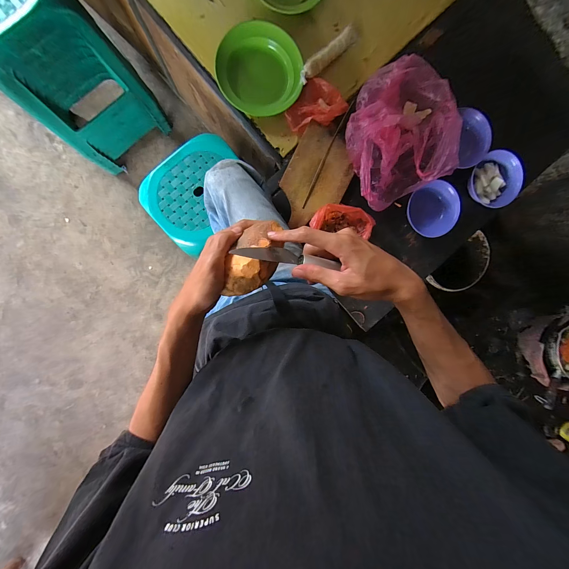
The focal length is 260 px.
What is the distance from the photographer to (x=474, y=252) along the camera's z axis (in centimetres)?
118.5

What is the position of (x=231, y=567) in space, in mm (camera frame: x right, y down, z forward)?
(-34, 179, 163)

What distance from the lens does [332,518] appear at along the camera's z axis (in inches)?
7.02

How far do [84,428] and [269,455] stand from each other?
70.54 inches

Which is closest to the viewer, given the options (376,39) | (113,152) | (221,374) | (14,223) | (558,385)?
(221,374)

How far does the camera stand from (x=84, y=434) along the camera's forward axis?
4.821 ft

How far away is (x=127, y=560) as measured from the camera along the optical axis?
179 mm

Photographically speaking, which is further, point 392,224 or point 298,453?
point 392,224

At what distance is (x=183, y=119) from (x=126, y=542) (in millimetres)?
1592

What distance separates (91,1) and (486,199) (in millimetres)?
1606

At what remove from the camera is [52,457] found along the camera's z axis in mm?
1444

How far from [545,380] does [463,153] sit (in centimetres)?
86.2

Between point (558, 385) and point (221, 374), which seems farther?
point (558, 385)

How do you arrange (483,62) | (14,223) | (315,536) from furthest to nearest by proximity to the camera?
(14,223) > (483,62) > (315,536)

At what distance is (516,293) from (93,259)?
2.017 metres

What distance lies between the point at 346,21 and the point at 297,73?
21.0 centimetres

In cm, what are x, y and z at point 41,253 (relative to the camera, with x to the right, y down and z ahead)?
(-126.4, -15.9, 133.4)

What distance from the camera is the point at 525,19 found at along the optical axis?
714mm

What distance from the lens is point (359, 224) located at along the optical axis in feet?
2.218

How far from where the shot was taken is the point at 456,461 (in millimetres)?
215

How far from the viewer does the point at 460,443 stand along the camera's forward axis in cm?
22.8

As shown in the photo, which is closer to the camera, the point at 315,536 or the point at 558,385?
the point at 315,536

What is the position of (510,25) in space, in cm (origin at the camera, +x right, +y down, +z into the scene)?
(65.0, -74.5, 74.0)
